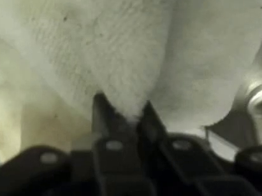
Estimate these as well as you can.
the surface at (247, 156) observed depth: 13.0 centimeters.
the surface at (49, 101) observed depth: 17.9 centimeters.
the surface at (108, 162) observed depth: 12.2 centimeters.
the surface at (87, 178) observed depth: 12.4 centimeters.
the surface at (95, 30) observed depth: 15.9 centimeters.
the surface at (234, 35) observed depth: 18.4 centimeters.
